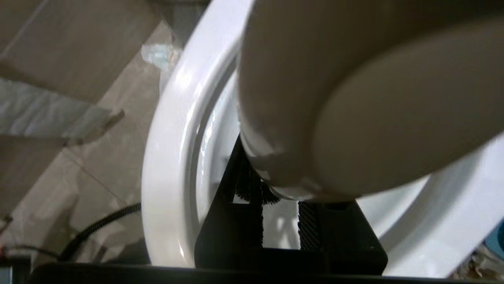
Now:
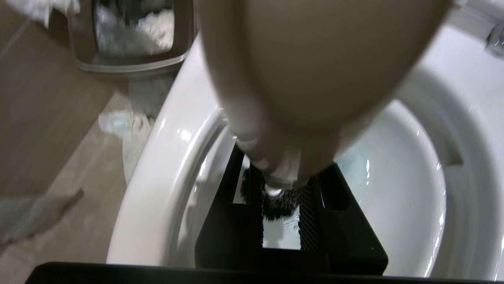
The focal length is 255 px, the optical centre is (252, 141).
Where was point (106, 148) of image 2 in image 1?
[146, 77]
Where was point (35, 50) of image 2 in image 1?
out of view
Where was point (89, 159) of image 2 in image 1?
[131, 85]
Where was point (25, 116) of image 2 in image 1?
[84, 33]
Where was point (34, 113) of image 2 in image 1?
[91, 31]
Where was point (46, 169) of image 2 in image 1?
[95, 87]
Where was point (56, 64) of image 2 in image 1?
out of view
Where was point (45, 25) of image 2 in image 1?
out of view
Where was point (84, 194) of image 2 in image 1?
[125, 115]
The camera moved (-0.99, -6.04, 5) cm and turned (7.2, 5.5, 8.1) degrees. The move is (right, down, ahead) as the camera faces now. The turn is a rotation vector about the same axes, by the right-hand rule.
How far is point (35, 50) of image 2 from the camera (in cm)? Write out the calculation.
Same point in image 1: out of view, so can't triangulate
Depth by eye ≈ 41.9 cm
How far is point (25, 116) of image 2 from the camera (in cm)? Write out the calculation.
Same point in image 1: (84, 33)
Lens distortion: small
With the camera's turn undone = (84, 33) rotated by (-7.2, -5.5, -8.1) degrees = (42, 89)
Parallax in y = 89 - 116 = -27 px
Pixels from centre = 89 - 141 = -52 px
Depth = (focal length × move down - pixels from centre × move ahead) / parallax = (255 × (-6.04) - (-52) × 5) / (-27) = (-1540.2 - (-260)) / (-27) = -1280.2 / (-27) = 47.4 cm
